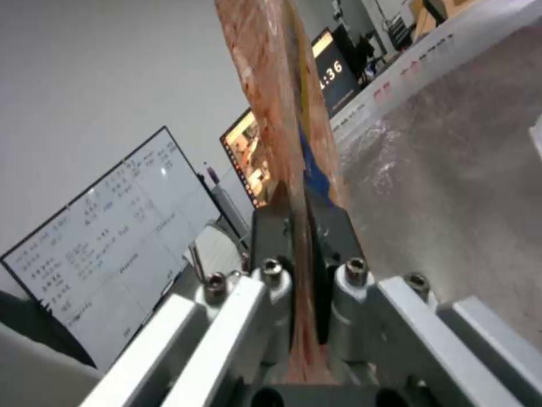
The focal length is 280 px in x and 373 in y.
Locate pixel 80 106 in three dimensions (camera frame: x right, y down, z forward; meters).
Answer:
(-1.824, -0.698, 2.620)

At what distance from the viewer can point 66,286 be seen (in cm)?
214.7

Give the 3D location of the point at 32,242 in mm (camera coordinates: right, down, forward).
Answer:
(-1818, 224, 2079)

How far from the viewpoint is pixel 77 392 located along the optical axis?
1250 millimetres

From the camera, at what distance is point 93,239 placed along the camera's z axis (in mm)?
2355

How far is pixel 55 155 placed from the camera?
2390 millimetres

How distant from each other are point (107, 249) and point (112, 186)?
1.520ft

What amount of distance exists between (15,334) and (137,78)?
2468 millimetres

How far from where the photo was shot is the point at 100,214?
244.8cm

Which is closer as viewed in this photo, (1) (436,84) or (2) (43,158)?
(1) (436,84)

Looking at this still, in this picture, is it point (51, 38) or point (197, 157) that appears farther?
point (197, 157)

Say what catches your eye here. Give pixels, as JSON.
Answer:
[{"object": "red-smeared tray", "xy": [281, 112]}]

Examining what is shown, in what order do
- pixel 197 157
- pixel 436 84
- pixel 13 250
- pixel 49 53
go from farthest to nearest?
pixel 197 157, pixel 49 53, pixel 13 250, pixel 436 84

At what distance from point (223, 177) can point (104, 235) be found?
1.428 meters

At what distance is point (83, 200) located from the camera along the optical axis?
93.93 inches

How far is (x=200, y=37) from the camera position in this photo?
367.5cm

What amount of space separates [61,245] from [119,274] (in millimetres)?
471

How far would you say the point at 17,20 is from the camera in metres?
2.341
